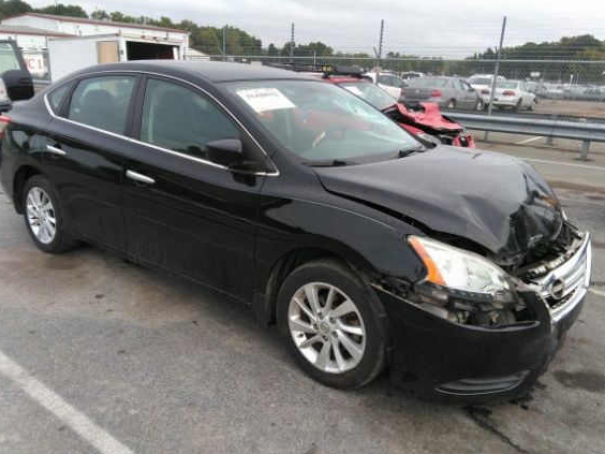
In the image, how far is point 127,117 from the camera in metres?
3.61

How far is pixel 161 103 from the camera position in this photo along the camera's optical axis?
3450 mm

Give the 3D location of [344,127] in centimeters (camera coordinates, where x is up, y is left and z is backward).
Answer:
(68, -29, -351)

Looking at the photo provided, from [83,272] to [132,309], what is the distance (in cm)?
86

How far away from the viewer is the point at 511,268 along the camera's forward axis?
2.48m

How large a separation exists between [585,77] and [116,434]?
51.6ft

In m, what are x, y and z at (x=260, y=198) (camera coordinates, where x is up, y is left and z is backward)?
(0.16, 0.23, -2.87)

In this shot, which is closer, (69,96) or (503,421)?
(503,421)

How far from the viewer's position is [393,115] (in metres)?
7.64

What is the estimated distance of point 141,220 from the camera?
3513 mm

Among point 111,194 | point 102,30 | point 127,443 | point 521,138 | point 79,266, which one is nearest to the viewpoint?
point 127,443

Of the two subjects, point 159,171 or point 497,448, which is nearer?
point 497,448

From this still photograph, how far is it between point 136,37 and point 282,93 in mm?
12129

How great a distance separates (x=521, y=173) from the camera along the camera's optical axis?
3.28 metres

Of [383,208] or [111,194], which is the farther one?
[111,194]

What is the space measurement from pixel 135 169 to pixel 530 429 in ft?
9.06

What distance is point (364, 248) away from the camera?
2.47m

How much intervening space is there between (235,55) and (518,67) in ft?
32.5

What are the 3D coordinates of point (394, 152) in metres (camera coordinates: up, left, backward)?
(0.49, -0.60, -3.37)

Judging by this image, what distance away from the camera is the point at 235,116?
9.99ft

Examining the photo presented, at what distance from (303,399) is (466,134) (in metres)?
6.02

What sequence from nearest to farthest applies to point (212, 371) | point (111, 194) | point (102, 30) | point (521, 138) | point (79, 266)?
1. point (212, 371)
2. point (111, 194)
3. point (79, 266)
4. point (521, 138)
5. point (102, 30)

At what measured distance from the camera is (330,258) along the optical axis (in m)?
2.68
